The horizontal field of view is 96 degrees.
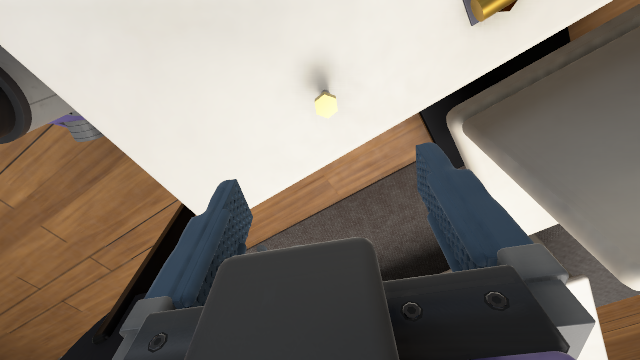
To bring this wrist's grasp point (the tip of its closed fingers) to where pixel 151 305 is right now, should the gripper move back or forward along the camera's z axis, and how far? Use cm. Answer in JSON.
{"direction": "back", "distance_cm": 6.7}

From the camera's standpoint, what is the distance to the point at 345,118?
0.331 m

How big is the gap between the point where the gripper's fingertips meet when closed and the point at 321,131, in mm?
190

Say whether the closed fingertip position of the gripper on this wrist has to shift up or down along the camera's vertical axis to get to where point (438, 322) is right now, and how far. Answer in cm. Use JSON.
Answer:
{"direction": "down", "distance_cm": 2.8}

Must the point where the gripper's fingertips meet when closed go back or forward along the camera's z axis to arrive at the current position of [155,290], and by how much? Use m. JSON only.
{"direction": "back", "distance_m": 0.060}

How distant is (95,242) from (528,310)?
185.6 centimetres

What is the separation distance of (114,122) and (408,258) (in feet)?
4.778

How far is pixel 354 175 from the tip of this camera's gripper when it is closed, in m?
1.105

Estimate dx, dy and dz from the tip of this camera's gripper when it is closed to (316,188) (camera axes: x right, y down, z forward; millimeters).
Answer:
(-20, 36, 1131)

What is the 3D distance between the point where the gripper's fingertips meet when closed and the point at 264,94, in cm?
19.5

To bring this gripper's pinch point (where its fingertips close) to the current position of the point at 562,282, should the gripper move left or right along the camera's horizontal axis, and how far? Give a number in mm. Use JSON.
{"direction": "right", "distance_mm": 56}

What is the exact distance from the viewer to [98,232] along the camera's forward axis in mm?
1425

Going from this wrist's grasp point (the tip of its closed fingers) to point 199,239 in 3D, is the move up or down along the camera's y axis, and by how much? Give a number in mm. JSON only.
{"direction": "down", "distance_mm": 22}

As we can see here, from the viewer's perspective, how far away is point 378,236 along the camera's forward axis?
1429mm

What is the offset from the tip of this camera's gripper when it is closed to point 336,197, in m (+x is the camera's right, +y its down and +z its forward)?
(0.071, 0.078, 1.159)

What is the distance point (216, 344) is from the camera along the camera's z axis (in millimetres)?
43

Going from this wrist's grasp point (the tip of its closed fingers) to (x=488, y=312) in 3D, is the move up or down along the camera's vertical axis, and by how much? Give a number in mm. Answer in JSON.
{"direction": "down", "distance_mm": 25}

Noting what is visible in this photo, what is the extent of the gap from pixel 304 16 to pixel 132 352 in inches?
11.32

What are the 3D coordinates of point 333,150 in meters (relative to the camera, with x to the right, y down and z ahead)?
(0.017, -0.036, 0.353)

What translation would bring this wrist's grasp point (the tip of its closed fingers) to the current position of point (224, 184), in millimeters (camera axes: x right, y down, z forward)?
(-55, 0, -7)
